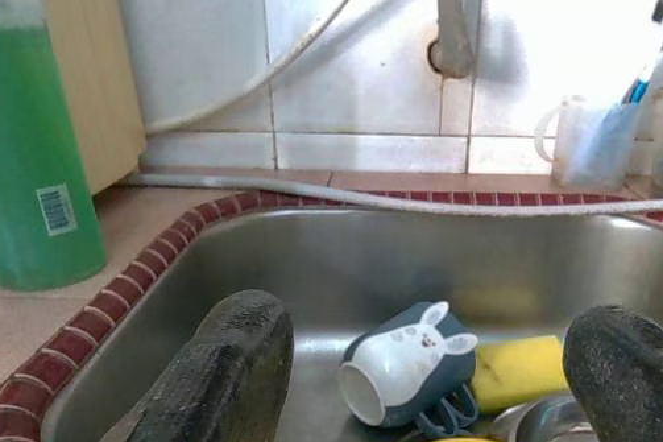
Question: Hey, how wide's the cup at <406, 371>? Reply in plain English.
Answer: The cup at <406, 371> has a width of 11.1 centimeters.

